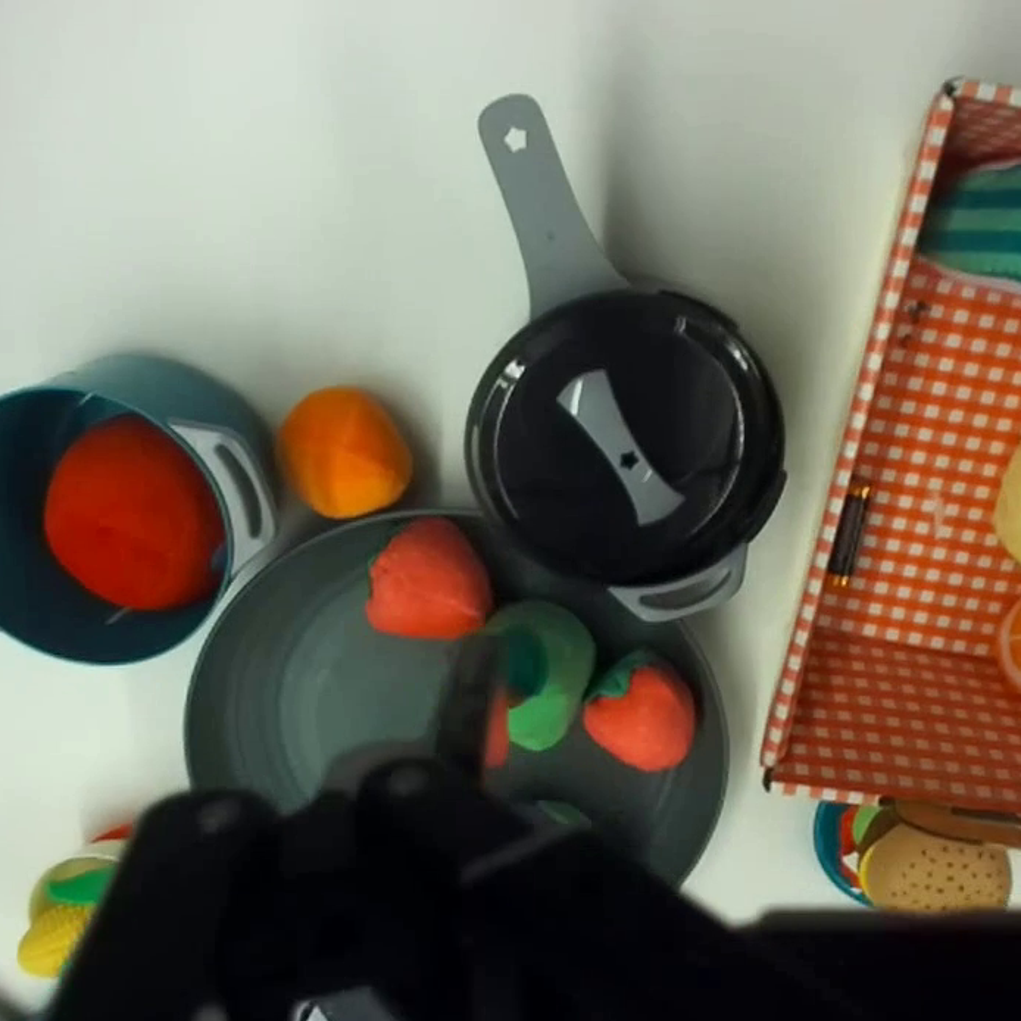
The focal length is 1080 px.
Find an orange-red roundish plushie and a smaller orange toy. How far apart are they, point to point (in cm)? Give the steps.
Orange-red roundish plushie: pixel (134, 514), depth ≈ 41.5 cm
Smaller orange toy: pixel (344, 452), depth ≈ 44.0 cm
Difference in the image plane ≈ 7.9 cm
Depth difference = 44.0 − 41.5 = 2.5 cm
Straight-line distance = √(difference in the image plane² + depth difference²) = √(7.9² + 2.5²) = 8.3 cm
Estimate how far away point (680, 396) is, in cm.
38.5
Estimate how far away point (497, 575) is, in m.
0.493
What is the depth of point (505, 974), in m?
0.095
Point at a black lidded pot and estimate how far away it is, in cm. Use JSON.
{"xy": [624, 443], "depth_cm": 37.7}
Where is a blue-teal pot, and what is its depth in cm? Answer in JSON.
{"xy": [175, 386], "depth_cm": 44.3}
